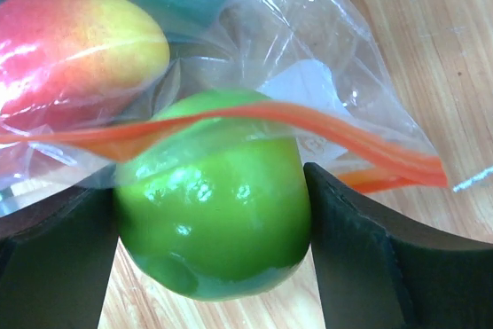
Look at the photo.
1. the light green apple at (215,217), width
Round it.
Approx. 6 centimetres.
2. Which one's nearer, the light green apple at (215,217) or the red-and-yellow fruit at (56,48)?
The light green apple.
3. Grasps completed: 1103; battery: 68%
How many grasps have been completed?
1103 grasps have been completed.
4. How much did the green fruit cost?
Can't tell from the photo
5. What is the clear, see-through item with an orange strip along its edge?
A plastic zip bag
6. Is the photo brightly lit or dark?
Brightly lit
